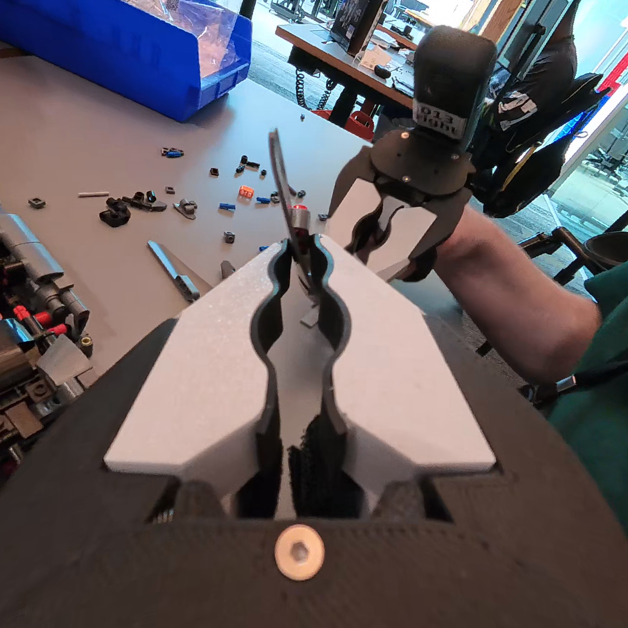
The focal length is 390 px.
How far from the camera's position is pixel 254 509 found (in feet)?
0.691

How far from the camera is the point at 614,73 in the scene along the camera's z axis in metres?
3.738

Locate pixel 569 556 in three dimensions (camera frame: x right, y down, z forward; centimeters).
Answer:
(3.4, 3.2, 5.6)

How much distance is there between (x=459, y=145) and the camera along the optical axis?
28.1 cm

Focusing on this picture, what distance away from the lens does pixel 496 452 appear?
68mm

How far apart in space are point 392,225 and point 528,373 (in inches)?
9.07

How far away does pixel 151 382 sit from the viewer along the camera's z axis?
0.078 metres

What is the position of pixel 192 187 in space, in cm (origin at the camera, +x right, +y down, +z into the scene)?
(-12.4, -13.0, 38.0)

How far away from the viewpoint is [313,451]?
0.783ft

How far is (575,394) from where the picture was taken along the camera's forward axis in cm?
28.8

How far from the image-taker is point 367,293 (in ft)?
0.337

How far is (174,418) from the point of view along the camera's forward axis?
0.234 ft

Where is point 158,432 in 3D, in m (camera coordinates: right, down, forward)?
(-0.027, 0.020, 0.069)
